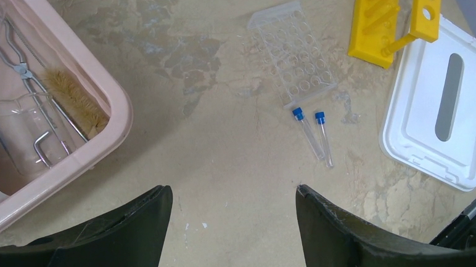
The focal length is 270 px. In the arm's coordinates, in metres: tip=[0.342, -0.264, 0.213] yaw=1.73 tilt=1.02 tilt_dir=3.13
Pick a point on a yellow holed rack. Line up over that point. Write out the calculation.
Yellow holed rack: pixel (374, 45)
Going straight down, the gripper lands at: (197, 190)
Error right in the picture: about 0.270 m
Error up in the picture: about 0.233 m
Picture right, in the arm's axes = (cos(yaw), sin(yaw)) = (cos(1.73), sin(1.73)) = (-0.159, 0.987)
Picture up, in the arm's axes = (-sin(yaw), cos(yaw)) = (-0.987, -0.159)
Move = error right * picture right + error up * picture up = 0.270 * (-0.159, 0.987) + 0.233 * (-0.987, -0.159) = (-0.273, 0.229) m
Goal = tip + move = (0.342, -0.264) + (-0.273, 0.229) = (0.069, -0.035) m
Distance to move = sqrt((-0.273)^2 + 0.229^2) = 0.356 m
Lined up before the move (within 0.02 m)? 0.356 >= 0.02, so no
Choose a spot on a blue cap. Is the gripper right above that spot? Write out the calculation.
Blue cap: pixel (298, 112)
Going straight down, the gripper lands at: (197, 190)
Error right in the picture: about 0.136 m
Error up in the picture: about 0.110 m
Picture right, in the arm's axes = (cos(yaw), sin(yaw)) = (cos(1.73), sin(1.73)) = (-0.159, 0.987)
Picture up, in the arm's axes = (-sin(yaw), cos(yaw)) = (-0.987, -0.159)
Move = error right * picture right + error up * picture up = 0.136 * (-0.159, 0.987) + 0.110 * (-0.987, -0.159) = (-0.130, 0.117) m
Goal = tip + move = (0.342, -0.264) + (-0.130, 0.117) = (0.212, -0.147) m
Distance to move = sqrt((-0.130)^2 + 0.117^2) = 0.175 m
Lined up (within 0.02 m)? 0.175 >= 0.02, so no
